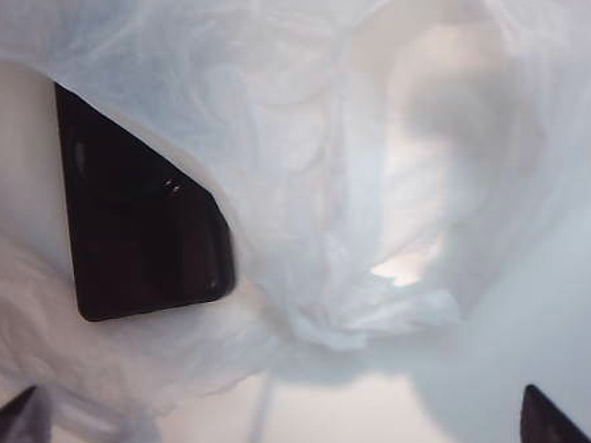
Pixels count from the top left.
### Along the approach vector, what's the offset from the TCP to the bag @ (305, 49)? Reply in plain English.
Counting only the direction the gripper points, the bag @ (305, 49) is ahead of the jaw tips by 18.8 centimeters.

